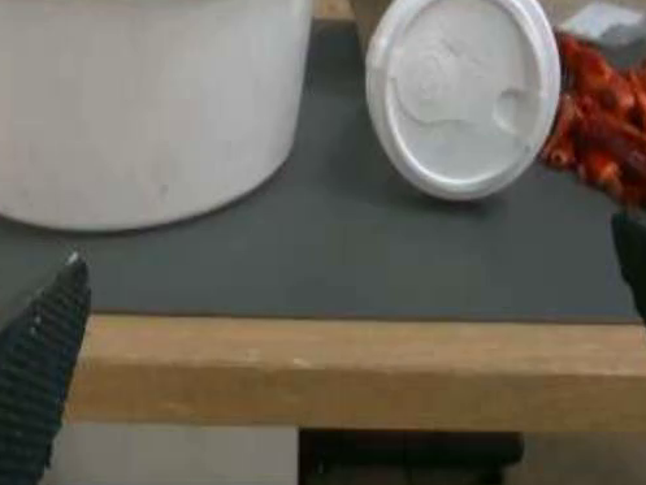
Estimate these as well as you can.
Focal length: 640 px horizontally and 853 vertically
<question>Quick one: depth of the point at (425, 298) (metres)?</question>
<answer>Approx. 0.27m.</answer>
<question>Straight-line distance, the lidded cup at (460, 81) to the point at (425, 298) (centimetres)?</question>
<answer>Approx. 8cm.</answer>
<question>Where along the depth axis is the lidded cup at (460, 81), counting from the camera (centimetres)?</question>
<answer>Approx. 30cm.</answer>
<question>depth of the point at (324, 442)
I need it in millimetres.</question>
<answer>Approx. 1249mm.</answer>
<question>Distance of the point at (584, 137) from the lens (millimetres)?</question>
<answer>Approx. 359mm.</answer>
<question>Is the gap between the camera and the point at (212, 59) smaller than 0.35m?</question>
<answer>Yes.</answer>
